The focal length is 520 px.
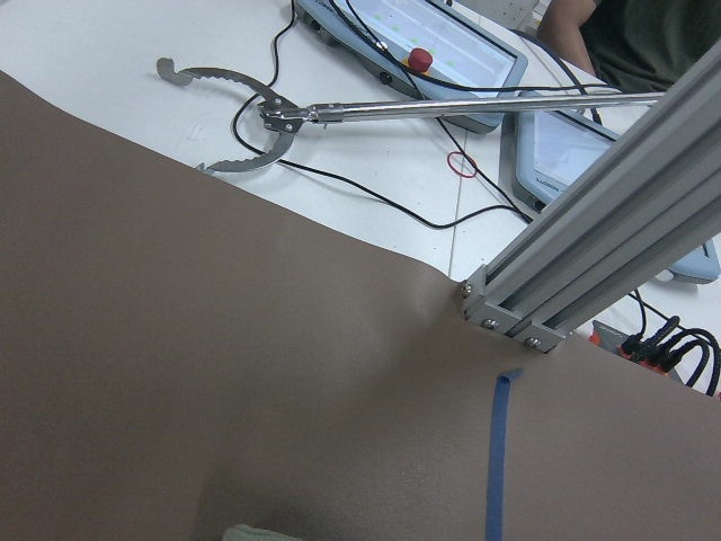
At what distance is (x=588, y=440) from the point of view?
32.7cm

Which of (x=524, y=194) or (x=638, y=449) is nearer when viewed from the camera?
(x=638, y=449)

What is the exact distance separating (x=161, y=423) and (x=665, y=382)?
0.35 metres

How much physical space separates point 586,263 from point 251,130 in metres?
0.35

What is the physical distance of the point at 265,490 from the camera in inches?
9.32

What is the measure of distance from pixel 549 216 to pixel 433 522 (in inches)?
6.73

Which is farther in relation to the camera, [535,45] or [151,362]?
[535,45]

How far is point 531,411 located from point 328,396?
0.13 metres

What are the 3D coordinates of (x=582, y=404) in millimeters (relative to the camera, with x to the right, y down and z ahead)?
(145, 85, 341)

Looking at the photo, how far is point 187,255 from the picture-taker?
288 mm

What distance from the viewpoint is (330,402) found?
273mm

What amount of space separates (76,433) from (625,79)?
1.33 metres

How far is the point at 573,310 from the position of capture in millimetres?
318

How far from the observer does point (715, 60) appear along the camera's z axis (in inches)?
8.33

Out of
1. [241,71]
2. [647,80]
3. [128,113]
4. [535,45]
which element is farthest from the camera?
[647,80]

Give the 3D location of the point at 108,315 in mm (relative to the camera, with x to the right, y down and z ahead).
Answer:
(-122, 20, 253)

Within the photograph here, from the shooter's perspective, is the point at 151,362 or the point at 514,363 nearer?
the point at 151,362

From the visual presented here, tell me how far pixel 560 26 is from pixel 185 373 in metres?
1.22

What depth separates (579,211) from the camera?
266 mm

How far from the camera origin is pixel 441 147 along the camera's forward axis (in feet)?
2.06

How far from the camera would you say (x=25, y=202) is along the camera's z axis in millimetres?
269

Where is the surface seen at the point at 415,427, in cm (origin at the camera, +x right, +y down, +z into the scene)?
(2.9, 8.3, 28.4)

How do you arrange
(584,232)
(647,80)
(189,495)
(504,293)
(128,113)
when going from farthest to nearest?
(647,80) → (128,113) → (504,293) → (584,232) → (189,495)
